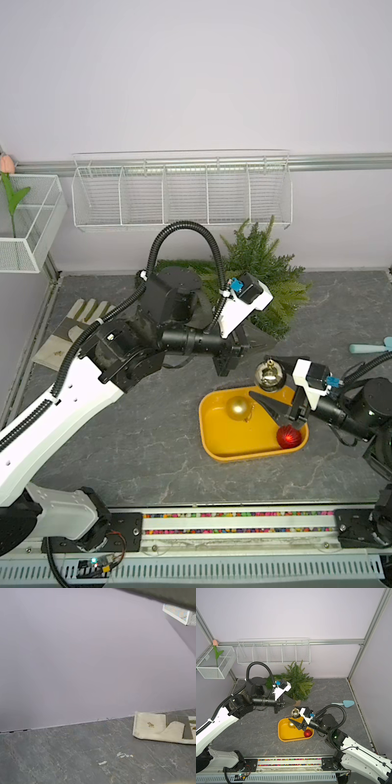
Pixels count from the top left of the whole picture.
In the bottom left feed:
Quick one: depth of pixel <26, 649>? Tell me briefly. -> Looks like 26.7 inches.
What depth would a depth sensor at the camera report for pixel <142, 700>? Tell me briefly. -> Depth: 31.2 inches.
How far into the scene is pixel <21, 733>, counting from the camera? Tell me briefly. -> Roughly 27.9 inches.
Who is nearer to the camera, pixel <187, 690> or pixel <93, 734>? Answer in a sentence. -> Pixel <93, 734> is closest.
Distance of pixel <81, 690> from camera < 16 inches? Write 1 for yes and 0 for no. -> 0
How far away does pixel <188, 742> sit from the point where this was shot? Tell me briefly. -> Close to 25.7 inches.
